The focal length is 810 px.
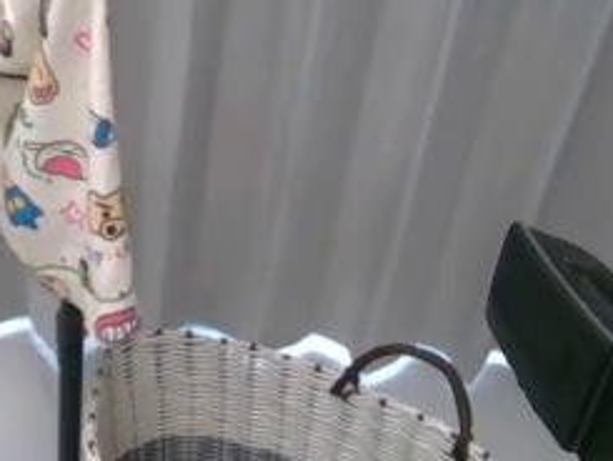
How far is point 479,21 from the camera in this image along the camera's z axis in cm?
137.2

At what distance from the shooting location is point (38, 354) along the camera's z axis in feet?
4.839

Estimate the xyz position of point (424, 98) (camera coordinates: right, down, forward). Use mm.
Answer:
(186, -217, 1423)

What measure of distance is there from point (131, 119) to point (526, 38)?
2.118 feet

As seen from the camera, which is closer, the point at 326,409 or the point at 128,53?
the point at 326,409

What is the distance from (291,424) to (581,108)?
33.22 inches

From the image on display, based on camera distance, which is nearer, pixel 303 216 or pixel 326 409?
pixel 326 409

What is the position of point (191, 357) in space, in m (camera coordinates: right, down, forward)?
(-0.131, 0.144, 0.913)

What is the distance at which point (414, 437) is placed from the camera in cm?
85.5

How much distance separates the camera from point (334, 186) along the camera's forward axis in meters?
1.478

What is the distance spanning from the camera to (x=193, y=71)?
129.9 centimetres

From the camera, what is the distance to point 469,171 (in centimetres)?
151.6

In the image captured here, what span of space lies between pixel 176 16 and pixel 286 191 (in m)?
0.377

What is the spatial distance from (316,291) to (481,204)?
0.338 m

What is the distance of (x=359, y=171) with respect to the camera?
1473 millimetres

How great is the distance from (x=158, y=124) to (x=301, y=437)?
63.1 centimetres

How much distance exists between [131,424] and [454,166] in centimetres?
82.0

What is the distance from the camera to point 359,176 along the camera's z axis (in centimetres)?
147.9

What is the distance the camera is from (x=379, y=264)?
1594 mm

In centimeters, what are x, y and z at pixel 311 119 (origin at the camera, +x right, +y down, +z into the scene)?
(0.3, -18.6, 139.7)
